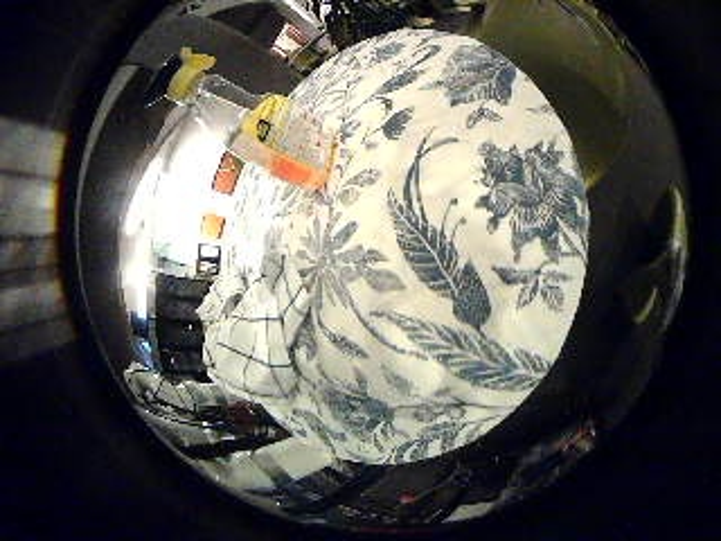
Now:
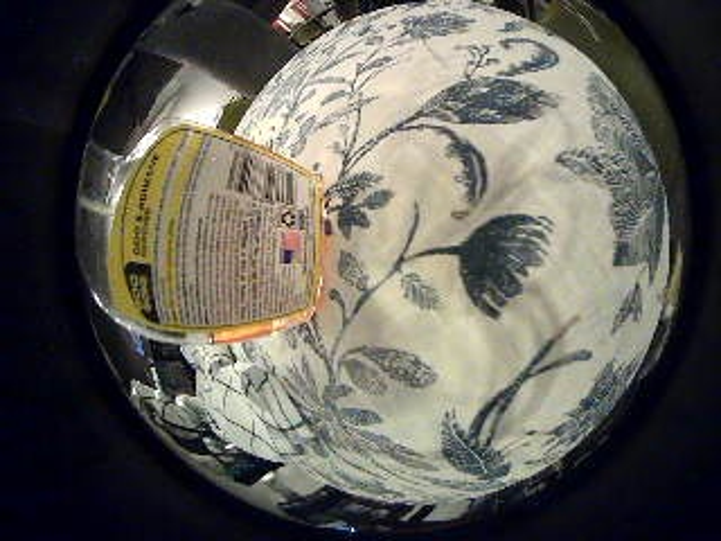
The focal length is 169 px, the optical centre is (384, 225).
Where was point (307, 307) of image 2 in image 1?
[324, 171]
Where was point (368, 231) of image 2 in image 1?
[352, 137]
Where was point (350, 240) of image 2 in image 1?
[345, 143]
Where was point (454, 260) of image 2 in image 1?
[381, 130]
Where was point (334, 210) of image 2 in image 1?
[339, 138]
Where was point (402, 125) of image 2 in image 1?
[366, 101]
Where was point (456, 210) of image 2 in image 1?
[382, 117]
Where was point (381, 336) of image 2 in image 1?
[356, 169]
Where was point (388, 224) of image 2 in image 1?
[360, 131]
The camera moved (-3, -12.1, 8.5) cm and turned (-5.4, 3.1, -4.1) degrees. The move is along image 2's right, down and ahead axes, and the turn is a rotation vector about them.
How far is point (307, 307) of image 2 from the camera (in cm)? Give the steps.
Same point in image 1: (324, 171)
Lens distortion: too large to triangulate
Depth by eye ≈ 7.7 cm
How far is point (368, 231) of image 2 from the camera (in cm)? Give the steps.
Same point in image 1: (352, 137)
Lens distortion: too large to triangulate
Depth by eye ≈ 7.9 cm
